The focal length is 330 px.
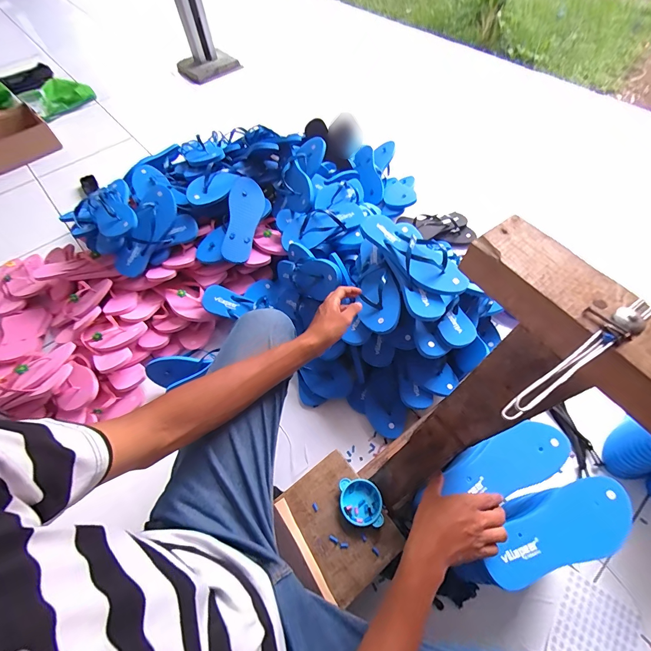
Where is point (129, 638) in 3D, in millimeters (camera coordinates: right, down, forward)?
(-128, 204, 217)

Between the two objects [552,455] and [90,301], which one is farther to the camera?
[90,301]

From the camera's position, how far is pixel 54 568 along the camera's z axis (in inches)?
8.11

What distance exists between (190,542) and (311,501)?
0.794 ft

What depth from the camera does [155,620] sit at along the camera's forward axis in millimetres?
244

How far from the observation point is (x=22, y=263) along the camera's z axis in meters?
0.93

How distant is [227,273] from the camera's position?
2.834 ft

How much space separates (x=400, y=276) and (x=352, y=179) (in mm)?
516

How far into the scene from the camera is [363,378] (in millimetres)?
778

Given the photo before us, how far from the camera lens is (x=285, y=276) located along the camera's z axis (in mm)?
835

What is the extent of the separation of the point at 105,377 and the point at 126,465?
489 millimetres

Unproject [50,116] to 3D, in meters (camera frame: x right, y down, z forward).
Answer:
(-1.108, -0.842, 1.346)

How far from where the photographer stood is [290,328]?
1.886 feet

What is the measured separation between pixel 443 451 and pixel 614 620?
0.44 m

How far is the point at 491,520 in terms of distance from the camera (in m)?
0.45

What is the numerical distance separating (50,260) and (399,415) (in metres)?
0.98

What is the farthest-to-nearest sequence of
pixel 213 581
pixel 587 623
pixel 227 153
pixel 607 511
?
pixel 227 153, pixel 587 623, pixel 607 511, pixel 213 581

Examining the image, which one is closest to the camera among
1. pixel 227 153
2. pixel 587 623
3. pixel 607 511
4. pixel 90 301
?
pixel 607 511

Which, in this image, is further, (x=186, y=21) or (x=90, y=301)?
(x=186, y=21)

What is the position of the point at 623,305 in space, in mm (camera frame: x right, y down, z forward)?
(215, -15, 241)

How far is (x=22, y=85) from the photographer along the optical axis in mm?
1288

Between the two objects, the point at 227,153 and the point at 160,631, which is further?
the point at 227,153

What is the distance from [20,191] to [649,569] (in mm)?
1950
